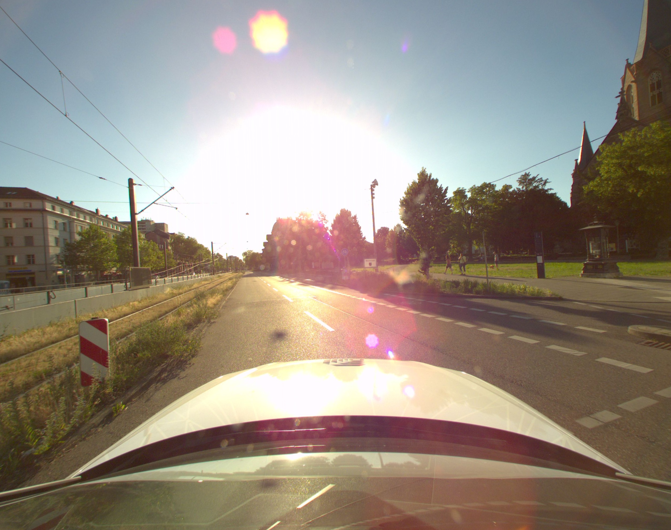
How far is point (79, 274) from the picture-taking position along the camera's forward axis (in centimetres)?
4888

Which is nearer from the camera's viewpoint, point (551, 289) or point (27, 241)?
point (551, 289)

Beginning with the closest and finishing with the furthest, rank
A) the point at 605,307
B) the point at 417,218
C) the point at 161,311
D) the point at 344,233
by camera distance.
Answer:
1. the point at 605,307
2. the point at 161,311
3. the point at 417,218
4. the point at 344,233

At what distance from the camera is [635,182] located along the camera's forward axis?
26.1 meters

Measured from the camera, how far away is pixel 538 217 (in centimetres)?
4169

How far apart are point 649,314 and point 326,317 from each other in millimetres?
8692

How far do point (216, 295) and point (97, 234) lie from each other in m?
57.3

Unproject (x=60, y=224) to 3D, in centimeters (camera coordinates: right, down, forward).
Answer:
(-5697, -787, 5112)

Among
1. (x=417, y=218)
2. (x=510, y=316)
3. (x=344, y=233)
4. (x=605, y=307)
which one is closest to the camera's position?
(x=510, y=316)

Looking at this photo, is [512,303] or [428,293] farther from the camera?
[428,293]

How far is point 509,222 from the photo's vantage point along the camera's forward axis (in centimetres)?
4291

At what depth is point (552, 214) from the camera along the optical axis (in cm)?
3931

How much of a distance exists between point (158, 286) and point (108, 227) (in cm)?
7289

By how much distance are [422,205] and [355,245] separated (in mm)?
13092

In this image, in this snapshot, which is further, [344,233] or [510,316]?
[344,233]

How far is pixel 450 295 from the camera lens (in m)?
11.5

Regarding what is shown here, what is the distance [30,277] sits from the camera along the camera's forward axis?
45.2m

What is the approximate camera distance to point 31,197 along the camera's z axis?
48.6 meters

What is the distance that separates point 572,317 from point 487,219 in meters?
51.7

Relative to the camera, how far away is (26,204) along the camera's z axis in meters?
47.3

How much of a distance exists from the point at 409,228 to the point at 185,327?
15.6 meters

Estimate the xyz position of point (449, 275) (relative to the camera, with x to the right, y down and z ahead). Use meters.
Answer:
(8.73, 1.00, 20.12)

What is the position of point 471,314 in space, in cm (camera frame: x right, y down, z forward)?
(381, 148, 731)
